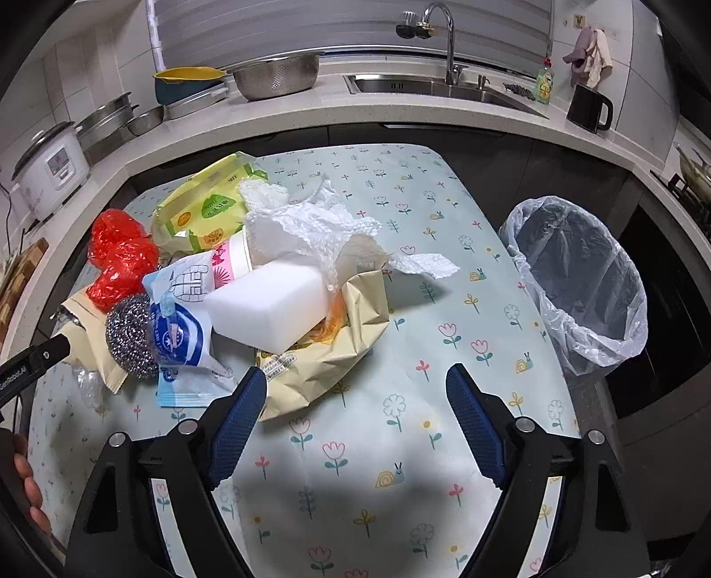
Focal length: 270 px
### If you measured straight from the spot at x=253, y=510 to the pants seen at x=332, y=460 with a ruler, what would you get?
Not in this picture.

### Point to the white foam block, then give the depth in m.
x=271, y=306, 0.155 metres

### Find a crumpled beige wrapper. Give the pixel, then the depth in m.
x=337, y=337, 0.158 metres

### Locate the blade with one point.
Can't see any blade.

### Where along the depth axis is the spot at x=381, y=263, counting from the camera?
0.156 metres.

